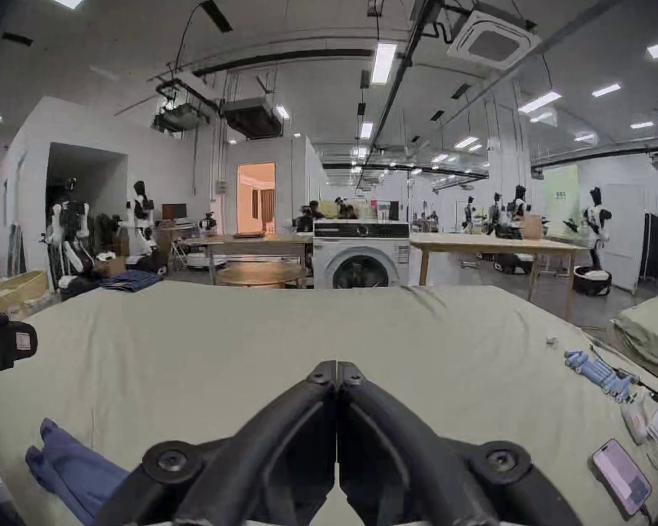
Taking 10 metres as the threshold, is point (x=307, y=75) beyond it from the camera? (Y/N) N
